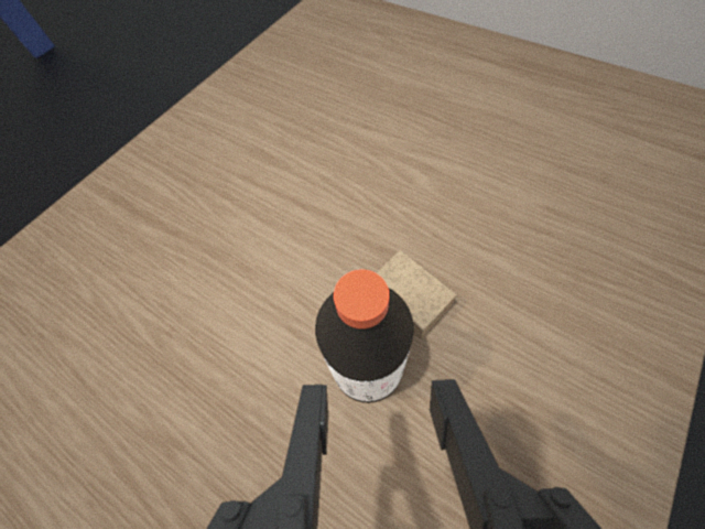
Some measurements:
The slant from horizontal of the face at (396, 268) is 0 deg.
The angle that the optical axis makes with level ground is 62 deg.
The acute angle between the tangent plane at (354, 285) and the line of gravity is 90 deg.
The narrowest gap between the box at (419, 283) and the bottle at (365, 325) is 2.2 cm.
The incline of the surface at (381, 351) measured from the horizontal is 60 deg.
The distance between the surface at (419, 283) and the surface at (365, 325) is 16.9 cm.
